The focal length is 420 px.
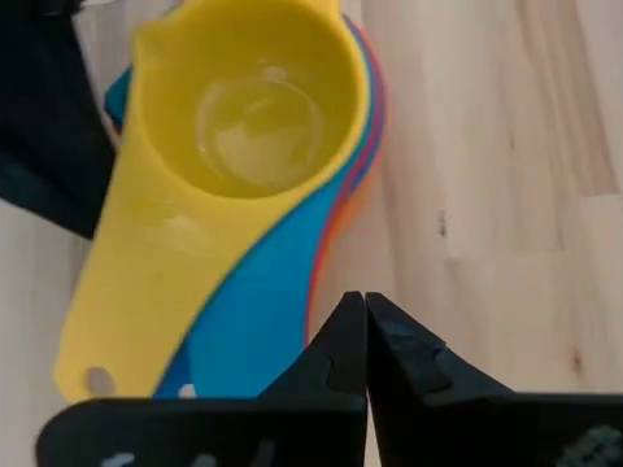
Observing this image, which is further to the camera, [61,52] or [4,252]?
[4,252]

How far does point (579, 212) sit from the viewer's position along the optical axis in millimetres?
165

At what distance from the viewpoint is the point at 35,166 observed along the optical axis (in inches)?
4.39

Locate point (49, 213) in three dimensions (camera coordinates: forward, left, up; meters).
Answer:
(0.119, 0.073, 0.006)

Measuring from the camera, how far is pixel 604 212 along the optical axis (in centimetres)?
16.3

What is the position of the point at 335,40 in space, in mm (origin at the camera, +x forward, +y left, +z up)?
(119, -7, 54)

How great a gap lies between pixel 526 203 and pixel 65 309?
20.4 centimetres

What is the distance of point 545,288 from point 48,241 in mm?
217

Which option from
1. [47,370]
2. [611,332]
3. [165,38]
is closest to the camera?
[165,38]

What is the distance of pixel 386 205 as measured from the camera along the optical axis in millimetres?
176

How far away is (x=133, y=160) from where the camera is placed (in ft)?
0.38

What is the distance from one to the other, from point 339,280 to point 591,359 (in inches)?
3.99

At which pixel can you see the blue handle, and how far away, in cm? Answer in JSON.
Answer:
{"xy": [245, 326], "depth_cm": 11.4}

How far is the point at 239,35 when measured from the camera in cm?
12.7

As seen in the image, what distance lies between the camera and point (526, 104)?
0.571 ft

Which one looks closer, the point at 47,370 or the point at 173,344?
the point at 173,344

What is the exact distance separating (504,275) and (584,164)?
5.7 centimetres

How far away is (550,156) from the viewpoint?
16.9 cm
